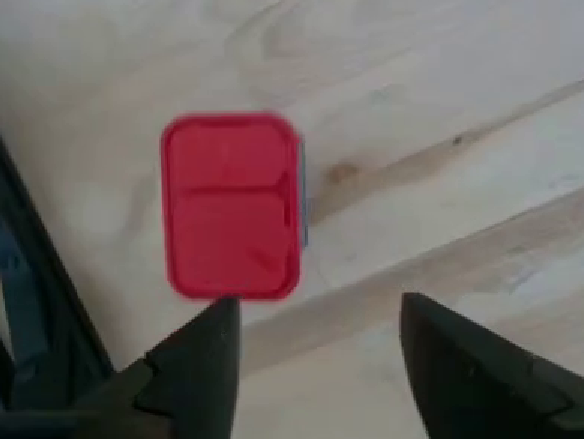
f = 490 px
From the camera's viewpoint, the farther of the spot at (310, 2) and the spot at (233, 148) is the spot at (310, 2).
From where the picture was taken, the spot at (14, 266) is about 25.1 cm away.
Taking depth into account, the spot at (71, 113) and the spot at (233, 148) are 13.7 cm apart.
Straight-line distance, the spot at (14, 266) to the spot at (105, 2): 14.7 cm.
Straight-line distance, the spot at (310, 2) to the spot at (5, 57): 16.9 cm.
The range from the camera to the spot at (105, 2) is 25.0 cm.
